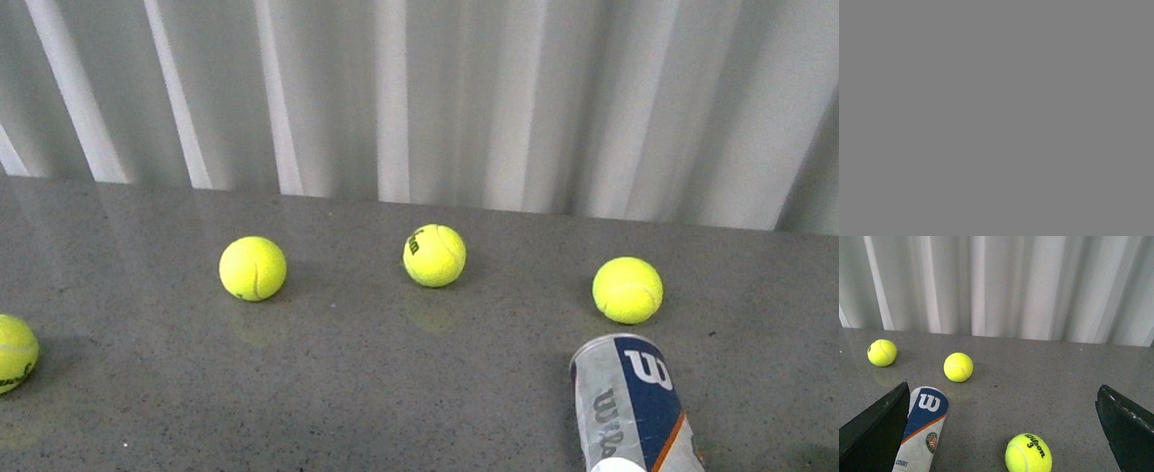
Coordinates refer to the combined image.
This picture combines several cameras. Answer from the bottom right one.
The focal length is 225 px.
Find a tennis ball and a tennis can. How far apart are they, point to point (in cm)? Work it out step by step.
Tennis ball: pixel (1027, 453), depth ≈ 31.3 cm
Tennis can: pixel (926, 424), depth ≈ 34.9 cm
Difference across the image ≈ 15.3 cm
Depth difference = 34.9 - 31.3 = 3.6 cm
Straight-line distance = √(difference across the image² + depth difference²) = √(15.3² + 3.6²) = 15.7 cm
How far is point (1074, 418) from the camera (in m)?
0.45
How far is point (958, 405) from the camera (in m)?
0.47
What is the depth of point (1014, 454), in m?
0.32
